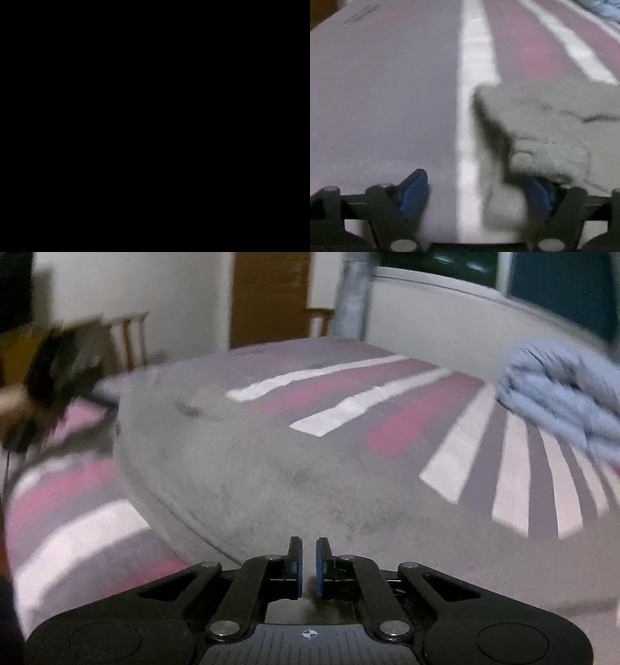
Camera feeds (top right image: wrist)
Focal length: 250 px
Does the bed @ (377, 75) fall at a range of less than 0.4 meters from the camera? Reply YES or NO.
YES.
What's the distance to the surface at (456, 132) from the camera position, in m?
0.243
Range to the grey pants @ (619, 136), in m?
0.203
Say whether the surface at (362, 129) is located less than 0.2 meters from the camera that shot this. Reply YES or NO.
NO.
